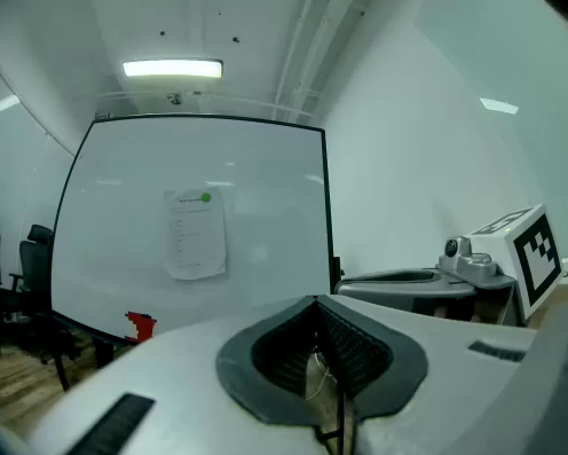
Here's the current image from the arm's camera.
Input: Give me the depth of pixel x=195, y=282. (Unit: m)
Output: 0.534 m
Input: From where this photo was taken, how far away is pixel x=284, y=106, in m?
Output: 2.165 m
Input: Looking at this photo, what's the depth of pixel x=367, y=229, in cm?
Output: 107.2 cm
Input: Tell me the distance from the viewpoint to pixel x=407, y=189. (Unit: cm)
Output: 76.1 cm
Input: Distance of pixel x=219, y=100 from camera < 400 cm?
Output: yes
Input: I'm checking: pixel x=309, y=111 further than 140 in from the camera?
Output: no
